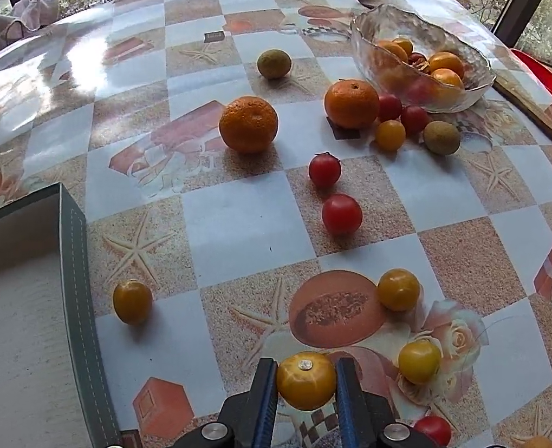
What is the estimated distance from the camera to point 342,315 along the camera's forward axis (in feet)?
0.541

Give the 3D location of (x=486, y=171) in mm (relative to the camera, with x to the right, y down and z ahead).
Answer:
(162, -48, 224)

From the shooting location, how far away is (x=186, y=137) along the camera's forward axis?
224 mm

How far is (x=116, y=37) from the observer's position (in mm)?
308

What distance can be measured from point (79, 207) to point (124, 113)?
0.289ft

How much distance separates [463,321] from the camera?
164 millimetres

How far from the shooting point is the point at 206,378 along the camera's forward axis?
147mm

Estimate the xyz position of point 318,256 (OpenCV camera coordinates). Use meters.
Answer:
(0.023, 0.018, 0.181)

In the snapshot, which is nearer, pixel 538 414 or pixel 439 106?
pixel 538 414

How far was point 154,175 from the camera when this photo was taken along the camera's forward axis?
207 mm

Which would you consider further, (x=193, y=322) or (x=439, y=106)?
(x=439, y=106)

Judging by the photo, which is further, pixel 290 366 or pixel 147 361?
pixel 147 361

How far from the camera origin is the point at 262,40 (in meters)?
0.294

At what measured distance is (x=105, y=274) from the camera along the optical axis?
17.2 centimetres

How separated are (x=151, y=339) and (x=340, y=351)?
0.319 feet

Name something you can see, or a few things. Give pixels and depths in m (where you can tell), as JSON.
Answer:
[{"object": "kiwi", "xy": [440, 137], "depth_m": 0.211}, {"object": "glass bowl", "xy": [380, 29]}, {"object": "yellow tomato", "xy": [306, 381], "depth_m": 0.102}]

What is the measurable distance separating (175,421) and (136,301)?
61 millimetres

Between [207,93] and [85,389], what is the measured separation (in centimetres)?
22.0
